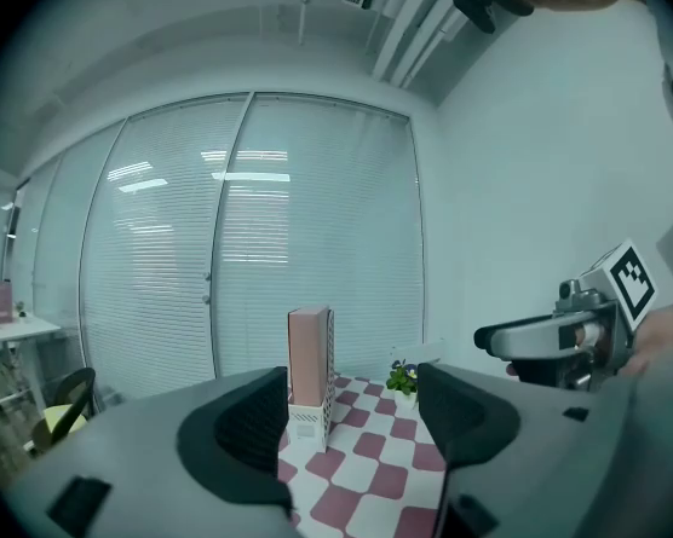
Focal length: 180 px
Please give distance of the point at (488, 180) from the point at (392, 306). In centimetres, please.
Close to 88.7 cm.
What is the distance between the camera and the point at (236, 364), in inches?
29.6 in from the camera.
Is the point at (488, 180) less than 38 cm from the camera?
No.
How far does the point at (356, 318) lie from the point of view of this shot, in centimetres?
About 85.7 cm.
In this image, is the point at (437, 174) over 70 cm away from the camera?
Yes.
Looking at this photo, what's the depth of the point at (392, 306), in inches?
35.1 in or so.
